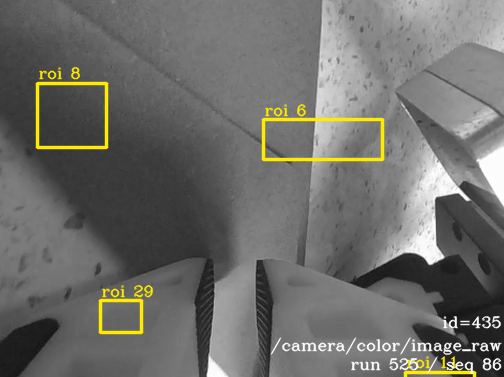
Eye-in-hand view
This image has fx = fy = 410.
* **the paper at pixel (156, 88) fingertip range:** 4.9 cm
